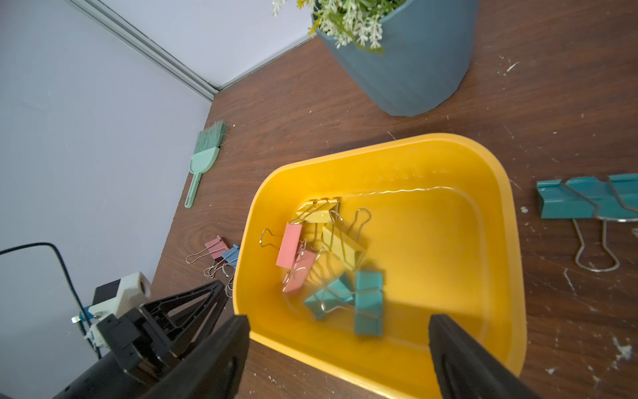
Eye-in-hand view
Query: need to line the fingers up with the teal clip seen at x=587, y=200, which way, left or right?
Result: Right.
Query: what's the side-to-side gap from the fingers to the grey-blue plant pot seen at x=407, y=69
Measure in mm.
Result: 63 mm to the right.
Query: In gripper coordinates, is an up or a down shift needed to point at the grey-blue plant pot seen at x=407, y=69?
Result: Up.
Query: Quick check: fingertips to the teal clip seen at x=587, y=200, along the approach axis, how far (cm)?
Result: Approximately 7.3 cm.
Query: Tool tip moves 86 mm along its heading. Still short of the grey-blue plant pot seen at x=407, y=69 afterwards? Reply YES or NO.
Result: YES.
